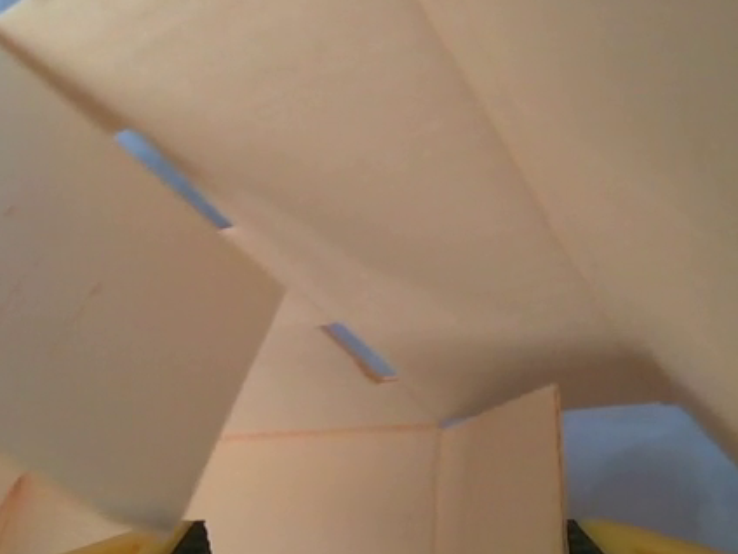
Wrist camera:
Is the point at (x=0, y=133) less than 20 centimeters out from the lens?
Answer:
yep
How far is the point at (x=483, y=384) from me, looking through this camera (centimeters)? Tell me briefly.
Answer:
The point at (x=483, y=384) appears at a camera distance of 13 centimeters.
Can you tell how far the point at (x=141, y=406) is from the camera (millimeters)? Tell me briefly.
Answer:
From where the picture was taken, the point at (x=141, y=406) is about 92 millimeters away.
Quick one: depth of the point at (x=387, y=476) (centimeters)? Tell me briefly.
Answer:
The distance from the camera to the point at (x=387, y=476) is 15 centimeters.
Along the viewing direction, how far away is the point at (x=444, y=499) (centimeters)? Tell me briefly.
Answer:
The camera sees the point at (x=444, y=499) at a depth of 14 centimeters.
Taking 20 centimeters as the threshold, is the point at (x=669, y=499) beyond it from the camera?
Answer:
nope
